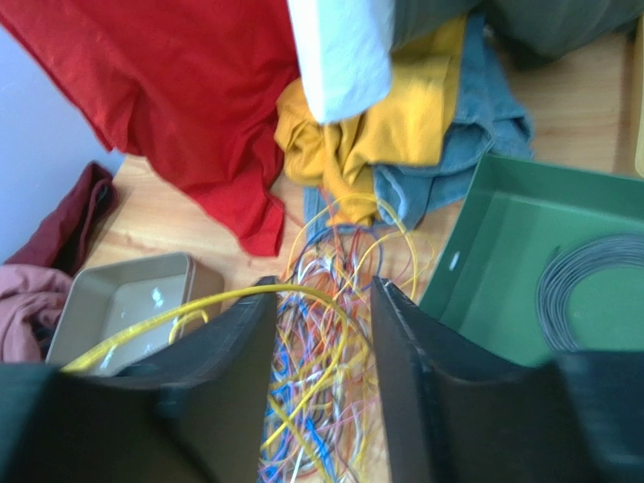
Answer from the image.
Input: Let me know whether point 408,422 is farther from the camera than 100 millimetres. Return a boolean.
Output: False
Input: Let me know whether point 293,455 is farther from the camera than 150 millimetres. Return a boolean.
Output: True
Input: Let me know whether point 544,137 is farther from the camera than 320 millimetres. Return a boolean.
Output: True
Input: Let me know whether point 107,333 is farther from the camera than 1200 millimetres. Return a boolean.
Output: False
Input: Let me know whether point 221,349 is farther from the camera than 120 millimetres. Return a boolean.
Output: False
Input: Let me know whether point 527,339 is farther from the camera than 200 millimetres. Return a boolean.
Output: True
